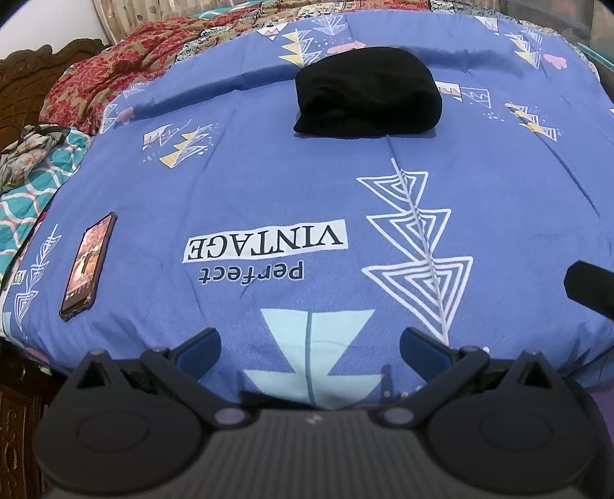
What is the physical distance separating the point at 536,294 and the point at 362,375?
15.9 centimetres

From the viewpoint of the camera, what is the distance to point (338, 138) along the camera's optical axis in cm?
34.6

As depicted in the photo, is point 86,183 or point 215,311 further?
point 86,183

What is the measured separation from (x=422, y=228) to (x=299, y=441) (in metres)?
0.223

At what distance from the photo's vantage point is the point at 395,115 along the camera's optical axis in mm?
315

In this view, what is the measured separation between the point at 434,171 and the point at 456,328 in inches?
7.07

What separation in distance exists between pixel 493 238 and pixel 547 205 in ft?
0.331

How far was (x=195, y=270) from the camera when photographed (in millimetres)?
251

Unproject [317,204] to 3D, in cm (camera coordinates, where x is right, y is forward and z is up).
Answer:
(0.2, 27.9, 5.7)

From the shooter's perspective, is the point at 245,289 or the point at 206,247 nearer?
the point at 245,289

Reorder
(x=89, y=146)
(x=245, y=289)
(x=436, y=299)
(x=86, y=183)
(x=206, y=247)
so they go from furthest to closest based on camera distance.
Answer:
(x=89, y=146) > (x=86, y=183) > (x=206, y=247) > (x=245, y=289) > (x=436, y=299)

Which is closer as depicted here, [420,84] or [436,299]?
[436,299]

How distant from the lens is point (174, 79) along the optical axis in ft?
1.755

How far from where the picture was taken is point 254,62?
49.2 centimetres

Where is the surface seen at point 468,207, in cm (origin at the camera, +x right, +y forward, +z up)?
(14.9, 24.6, 5.4)

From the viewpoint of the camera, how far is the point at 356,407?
173mm

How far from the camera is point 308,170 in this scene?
313 millimetres

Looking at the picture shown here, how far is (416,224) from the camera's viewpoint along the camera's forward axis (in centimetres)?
24.3

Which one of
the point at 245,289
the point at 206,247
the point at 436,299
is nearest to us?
the point at 436,299

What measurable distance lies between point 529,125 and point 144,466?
1.737 ft

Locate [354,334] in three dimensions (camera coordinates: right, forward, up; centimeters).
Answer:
(2.7, 19.7, -5.1)

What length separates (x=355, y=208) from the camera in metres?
0.268

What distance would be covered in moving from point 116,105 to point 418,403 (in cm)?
90.6
